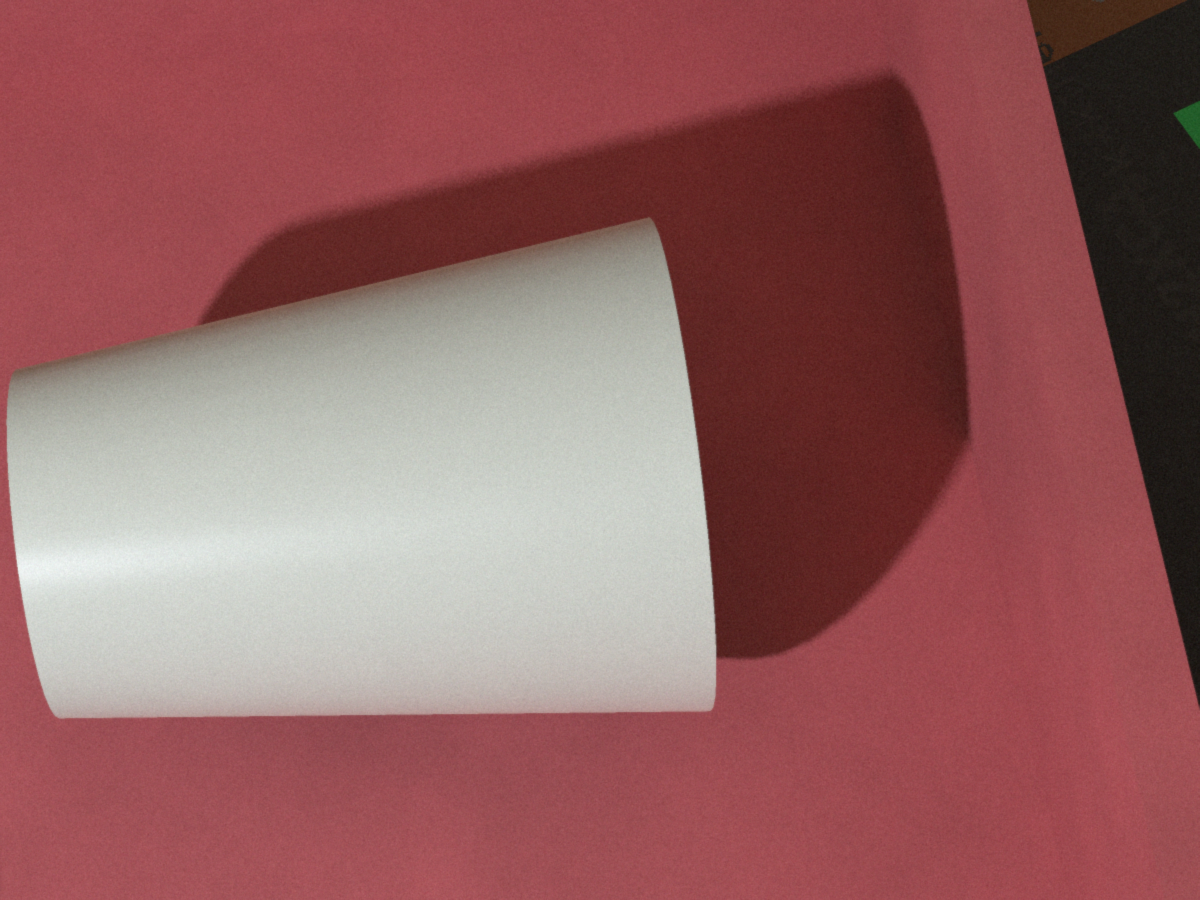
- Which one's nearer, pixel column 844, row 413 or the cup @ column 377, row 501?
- The cup @ column 377, row 501
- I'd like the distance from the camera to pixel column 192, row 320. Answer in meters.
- About 0.588 m
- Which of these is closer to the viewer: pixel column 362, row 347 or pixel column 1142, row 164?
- Pixel column 362, row 347
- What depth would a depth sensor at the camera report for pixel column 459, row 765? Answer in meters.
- About 0.545 m
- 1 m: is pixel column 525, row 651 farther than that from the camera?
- Nope
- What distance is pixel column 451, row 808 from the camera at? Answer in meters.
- About 0.541 m
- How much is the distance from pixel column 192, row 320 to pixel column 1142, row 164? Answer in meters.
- About 0.191 m
